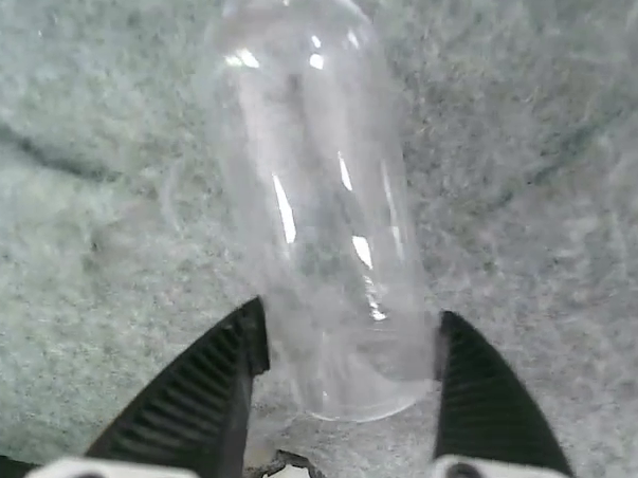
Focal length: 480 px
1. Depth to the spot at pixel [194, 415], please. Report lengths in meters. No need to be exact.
roughly 0.09 meters
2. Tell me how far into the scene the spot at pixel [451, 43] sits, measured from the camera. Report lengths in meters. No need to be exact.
roughly 0.13 meters
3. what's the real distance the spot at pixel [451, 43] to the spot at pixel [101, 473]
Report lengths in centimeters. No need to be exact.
roughly 13 centimeters
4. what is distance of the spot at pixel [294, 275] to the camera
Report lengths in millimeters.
roughly 153 millimeters
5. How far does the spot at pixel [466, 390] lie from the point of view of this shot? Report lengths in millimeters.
roughly 100 millimeters
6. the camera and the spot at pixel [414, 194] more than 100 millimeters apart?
yes
